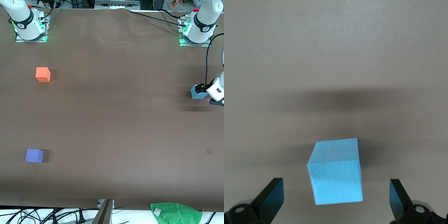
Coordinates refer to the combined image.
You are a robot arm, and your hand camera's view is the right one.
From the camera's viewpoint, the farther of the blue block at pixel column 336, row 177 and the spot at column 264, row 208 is the blue block at pixel column 336, row 177.
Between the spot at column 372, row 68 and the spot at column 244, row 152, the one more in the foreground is the spot at column 372, row 68.
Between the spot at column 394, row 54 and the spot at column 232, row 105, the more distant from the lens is the spot at column 232, row 105.
